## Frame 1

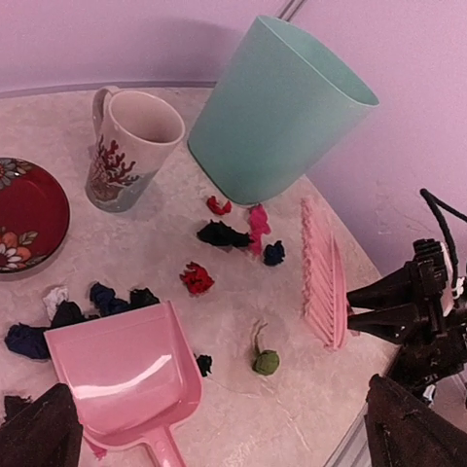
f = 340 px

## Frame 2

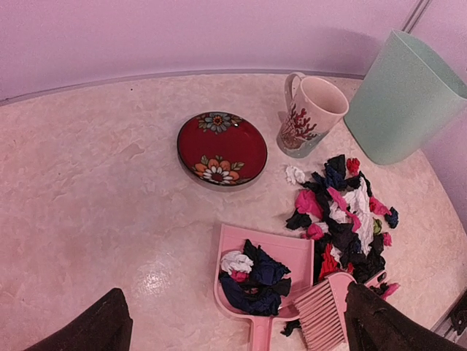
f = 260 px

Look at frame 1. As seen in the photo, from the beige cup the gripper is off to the right.
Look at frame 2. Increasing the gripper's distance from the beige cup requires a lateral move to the left.
